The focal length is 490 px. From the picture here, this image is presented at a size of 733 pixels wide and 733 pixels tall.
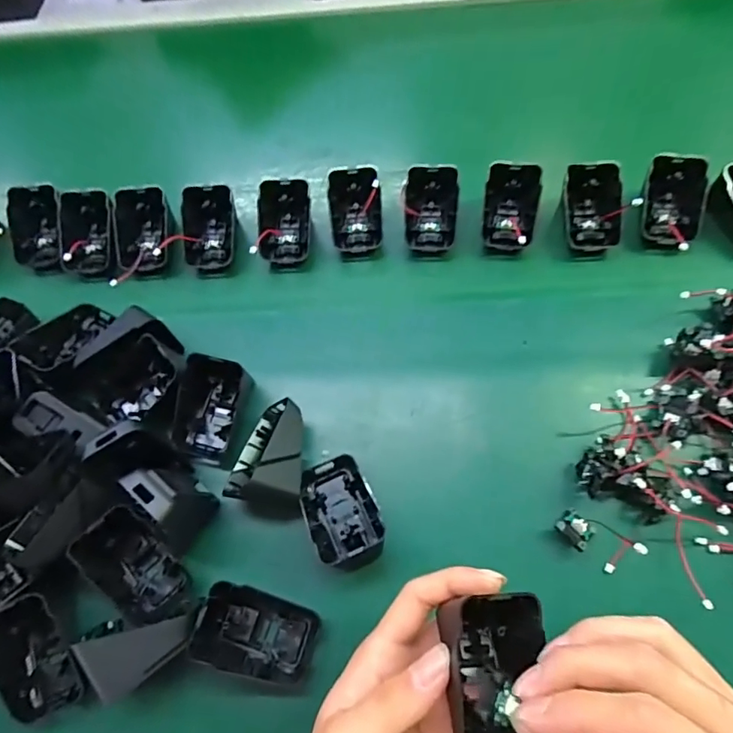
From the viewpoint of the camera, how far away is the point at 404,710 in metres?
0.22

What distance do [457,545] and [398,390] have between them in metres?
0.11

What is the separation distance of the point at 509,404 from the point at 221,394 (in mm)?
207

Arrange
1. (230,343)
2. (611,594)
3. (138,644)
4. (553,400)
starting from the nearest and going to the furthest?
(138,644)
(611,594)
(553,400)
(230,343)

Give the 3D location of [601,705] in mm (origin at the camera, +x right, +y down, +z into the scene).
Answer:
(87, 126, 183)

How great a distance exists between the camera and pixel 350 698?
237 mm

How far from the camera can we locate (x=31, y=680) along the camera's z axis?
0.987 feet

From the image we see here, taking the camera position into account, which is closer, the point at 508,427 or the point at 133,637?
the point at 133,637

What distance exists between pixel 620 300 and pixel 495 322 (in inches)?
3.97

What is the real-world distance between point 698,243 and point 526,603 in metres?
0.35

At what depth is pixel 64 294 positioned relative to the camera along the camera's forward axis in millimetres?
440

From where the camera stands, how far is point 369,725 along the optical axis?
21.7cm

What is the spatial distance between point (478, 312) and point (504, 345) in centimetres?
3.5

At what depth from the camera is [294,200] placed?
1.359 feet

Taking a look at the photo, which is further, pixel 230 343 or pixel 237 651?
pixel 230 343

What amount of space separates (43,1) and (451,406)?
0.69m

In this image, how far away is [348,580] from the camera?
1.044 ft

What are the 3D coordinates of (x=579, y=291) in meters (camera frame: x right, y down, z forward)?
(0.169, -0.060, 0.393)

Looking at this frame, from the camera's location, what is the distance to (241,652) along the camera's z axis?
0.977 feet

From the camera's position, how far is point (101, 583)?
0.30 meters

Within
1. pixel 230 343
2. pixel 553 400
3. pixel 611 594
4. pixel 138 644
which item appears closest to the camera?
pixel 138 644

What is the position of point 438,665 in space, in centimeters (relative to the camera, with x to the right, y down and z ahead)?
(3.3, 13.4, 22.2)

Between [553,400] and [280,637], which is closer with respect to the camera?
[280,637]
